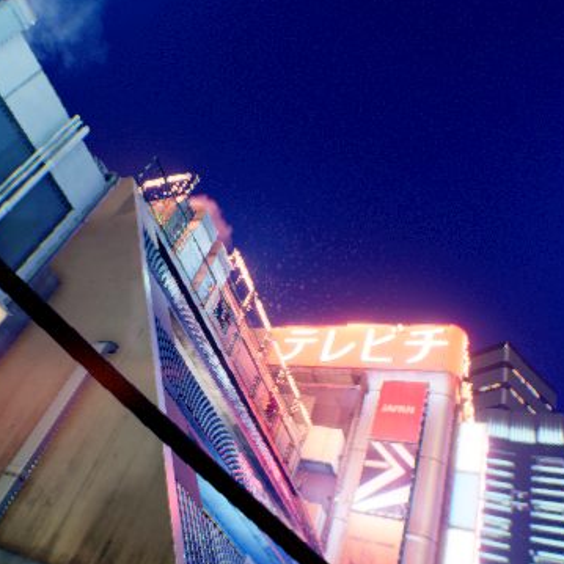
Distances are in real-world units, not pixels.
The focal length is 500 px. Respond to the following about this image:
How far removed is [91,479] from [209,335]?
10.9m

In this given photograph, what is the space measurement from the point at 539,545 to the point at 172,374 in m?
81.0

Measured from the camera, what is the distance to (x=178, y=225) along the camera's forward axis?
55.3 feet

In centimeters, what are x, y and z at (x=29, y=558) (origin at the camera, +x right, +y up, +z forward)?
(-290, -316, 499)

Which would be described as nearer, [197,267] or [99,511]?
[99,511]

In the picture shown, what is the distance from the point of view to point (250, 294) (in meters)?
21.1

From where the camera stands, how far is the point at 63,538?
16.7 feet

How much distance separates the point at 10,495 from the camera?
5.58 m

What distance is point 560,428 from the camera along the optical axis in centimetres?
8420

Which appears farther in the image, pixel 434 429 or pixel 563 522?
pixel 563 522

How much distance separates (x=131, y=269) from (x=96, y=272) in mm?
919

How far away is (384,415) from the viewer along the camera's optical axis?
29.8 metres

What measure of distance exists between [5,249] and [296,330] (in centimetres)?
3345

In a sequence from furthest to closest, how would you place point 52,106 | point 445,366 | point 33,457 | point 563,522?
point 563,522 > point 445,366 > point 52,106 > point 33,457

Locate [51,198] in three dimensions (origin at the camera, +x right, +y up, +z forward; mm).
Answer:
(-3258, 1140, 6929)

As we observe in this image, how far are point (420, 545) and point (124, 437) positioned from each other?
75.7ft

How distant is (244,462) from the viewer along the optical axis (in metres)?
11.5

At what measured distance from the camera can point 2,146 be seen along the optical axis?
6288 mm

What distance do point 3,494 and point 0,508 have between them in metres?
0.18

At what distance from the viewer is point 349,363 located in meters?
34.9

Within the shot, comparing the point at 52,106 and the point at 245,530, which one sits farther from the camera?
the point at 245,530

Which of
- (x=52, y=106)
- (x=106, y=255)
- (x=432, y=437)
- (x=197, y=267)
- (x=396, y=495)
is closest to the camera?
(x=52, y=106)

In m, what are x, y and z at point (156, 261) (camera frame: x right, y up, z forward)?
(-2.94, 0.42, 11.49)
